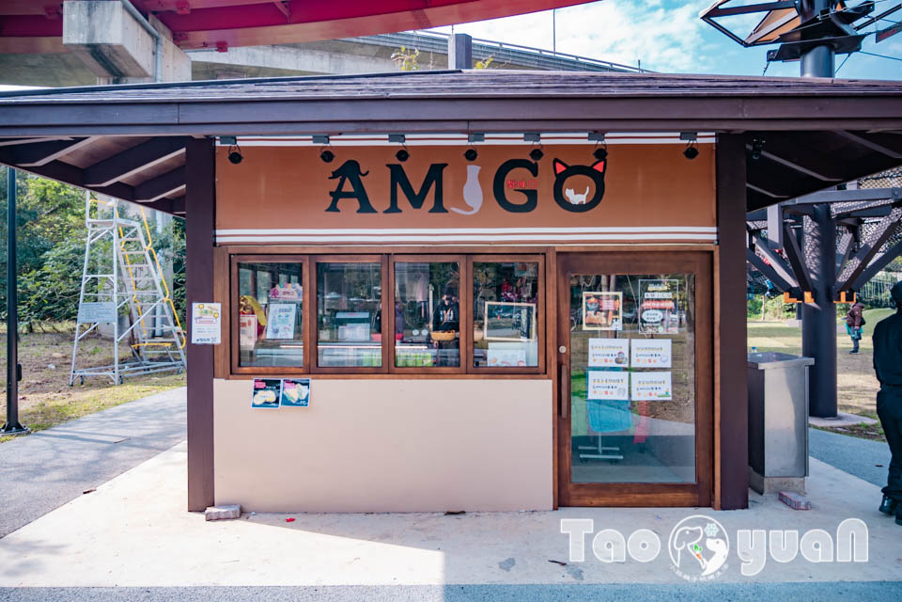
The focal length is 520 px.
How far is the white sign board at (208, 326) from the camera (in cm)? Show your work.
Edges: (206, 302), (206, 344)
Actual size ≈ 36.0 cm
Size in pixels = 344 - 302 = 42 px
Depth = focal length * actual size / size in pixels = 520 * 36.0 / 42 = 445.7 cm
